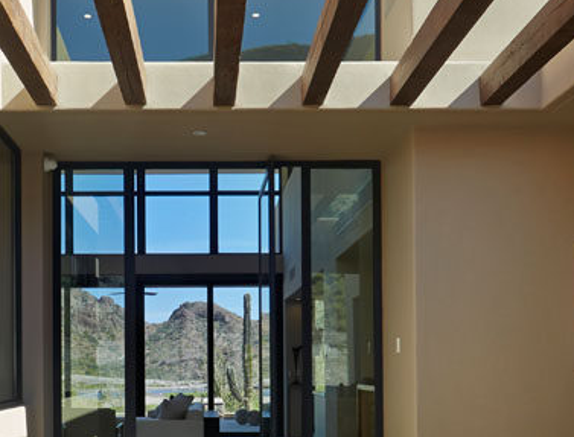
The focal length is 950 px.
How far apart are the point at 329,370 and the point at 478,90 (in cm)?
264

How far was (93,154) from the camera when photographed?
284 inches

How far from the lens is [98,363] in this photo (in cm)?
740

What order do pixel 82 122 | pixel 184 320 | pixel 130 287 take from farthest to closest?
1. pixel 184 320
2. pixel 130 287
3. pixel 82 122

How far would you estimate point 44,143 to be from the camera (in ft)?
22.3

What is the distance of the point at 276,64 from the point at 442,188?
154cm

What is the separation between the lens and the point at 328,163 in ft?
25.0

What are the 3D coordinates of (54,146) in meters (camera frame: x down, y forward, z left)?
(-0.53, 6.92, 1.72)

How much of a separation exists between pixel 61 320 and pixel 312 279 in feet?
6.62

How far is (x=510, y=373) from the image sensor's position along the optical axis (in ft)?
21.6

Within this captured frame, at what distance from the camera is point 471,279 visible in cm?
664

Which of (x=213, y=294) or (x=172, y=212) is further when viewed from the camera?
(x=213, y=294)

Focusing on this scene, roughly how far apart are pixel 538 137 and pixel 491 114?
0.61 metres

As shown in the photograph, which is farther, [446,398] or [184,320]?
[184,320]

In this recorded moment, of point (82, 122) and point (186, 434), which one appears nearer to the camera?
point (82, 122)

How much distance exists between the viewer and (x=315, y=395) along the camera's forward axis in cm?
751

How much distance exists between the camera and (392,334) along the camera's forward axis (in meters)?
7.23

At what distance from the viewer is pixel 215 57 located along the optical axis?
4829 mm

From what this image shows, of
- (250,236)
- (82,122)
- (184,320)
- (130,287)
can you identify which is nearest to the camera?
(82,122)

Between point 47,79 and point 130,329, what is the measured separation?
2682 millimetres

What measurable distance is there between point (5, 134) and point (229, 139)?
1.56 meters

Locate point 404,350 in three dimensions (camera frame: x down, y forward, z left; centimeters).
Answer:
(94, 687, -82)

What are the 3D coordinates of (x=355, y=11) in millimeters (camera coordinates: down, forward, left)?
(-896, 4196, -291)
